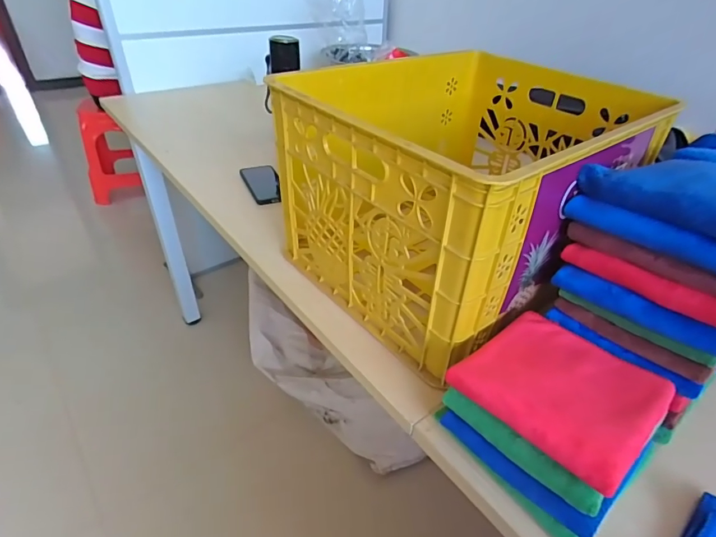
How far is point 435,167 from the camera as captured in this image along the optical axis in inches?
15.75

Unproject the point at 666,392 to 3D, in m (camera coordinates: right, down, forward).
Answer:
(0.308, 0.123, 0.416)

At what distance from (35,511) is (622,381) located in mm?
2140

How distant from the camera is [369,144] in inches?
18.42

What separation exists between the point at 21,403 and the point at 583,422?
2208 millimetres

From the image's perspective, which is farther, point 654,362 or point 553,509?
point 654,362

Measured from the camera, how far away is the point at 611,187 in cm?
43.8

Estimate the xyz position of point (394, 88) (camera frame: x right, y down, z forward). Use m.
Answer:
(0.067, -0.327, 0.780)

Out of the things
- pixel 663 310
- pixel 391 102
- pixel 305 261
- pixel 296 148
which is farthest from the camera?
pixel 391 102

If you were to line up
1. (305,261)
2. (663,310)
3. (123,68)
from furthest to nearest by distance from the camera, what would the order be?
(123,68)
(305,261)
(663,310)

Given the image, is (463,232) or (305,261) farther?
(305,261)

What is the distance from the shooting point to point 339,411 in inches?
48.68

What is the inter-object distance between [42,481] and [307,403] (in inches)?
51.22

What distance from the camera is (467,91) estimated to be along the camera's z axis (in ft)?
2.950

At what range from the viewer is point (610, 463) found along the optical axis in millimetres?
347

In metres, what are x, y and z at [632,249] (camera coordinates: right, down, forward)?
(0.285, -0.020, 0.434)

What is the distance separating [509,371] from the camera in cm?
43.9

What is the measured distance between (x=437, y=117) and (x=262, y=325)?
85.7 centimetres

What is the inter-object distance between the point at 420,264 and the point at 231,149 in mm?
1116

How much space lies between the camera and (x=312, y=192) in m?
0.608

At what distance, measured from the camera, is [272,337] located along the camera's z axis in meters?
1.388

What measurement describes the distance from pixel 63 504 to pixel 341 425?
1302 millimetres

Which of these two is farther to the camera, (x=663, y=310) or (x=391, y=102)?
(x=391, y=102)
